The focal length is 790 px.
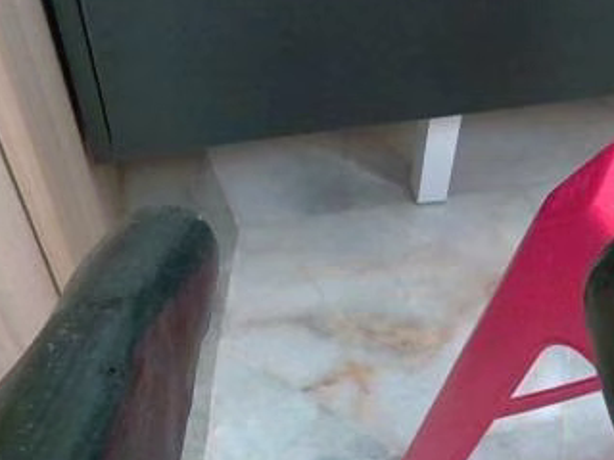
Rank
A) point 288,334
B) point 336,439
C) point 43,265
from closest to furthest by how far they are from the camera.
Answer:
point 43,265, point 336,439, point 288,334

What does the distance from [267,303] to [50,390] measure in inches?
31.94

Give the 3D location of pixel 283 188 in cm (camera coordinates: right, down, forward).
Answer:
(-3.0, -5.3, 99.3)

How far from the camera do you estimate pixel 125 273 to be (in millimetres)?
82

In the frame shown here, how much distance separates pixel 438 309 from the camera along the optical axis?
0.865 m

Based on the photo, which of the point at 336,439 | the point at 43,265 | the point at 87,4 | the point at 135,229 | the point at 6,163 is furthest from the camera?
the point at 336,439

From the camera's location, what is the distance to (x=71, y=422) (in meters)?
0.062

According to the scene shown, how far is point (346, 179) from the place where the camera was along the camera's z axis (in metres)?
1.004

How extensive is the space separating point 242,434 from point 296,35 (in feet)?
1.262

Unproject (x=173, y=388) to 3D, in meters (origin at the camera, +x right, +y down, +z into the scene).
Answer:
(-0.015, 0.018, 0.088)

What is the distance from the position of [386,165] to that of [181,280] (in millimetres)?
944

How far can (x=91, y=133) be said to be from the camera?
654mm

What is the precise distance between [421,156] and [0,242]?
1.759ft

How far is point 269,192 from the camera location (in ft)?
3.239

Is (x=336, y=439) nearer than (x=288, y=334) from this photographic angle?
Yes

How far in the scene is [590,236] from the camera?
0.347 m

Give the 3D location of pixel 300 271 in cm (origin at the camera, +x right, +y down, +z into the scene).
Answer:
(-0.7, 4.7, 90.5)

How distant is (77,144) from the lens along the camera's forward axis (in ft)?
2.085

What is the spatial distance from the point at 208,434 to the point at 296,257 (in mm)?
241

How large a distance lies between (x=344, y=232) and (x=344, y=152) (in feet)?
0.458

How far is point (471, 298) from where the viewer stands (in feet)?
2.879

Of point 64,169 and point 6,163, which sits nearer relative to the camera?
point 6,163

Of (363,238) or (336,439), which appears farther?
(363,238)
